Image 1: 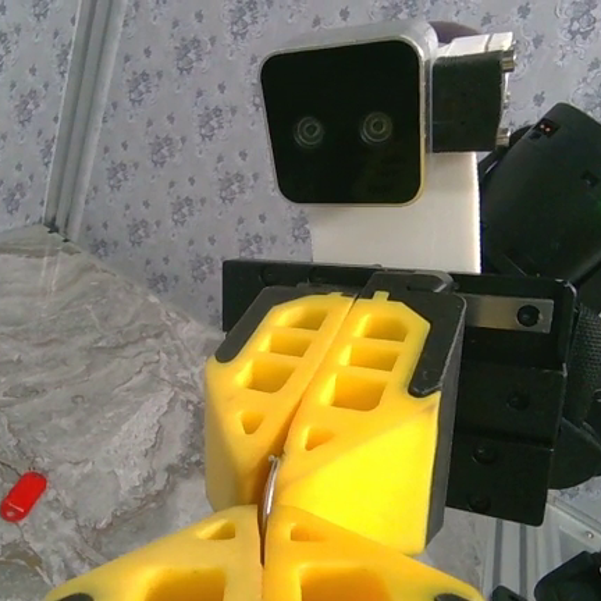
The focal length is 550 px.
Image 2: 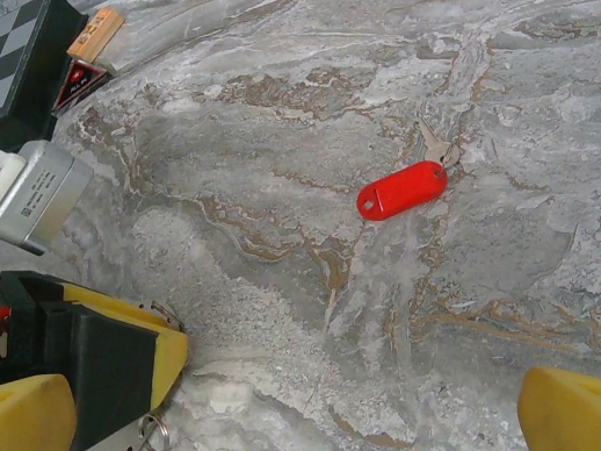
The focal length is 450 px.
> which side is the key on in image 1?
left
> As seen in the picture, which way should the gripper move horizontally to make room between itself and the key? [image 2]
left
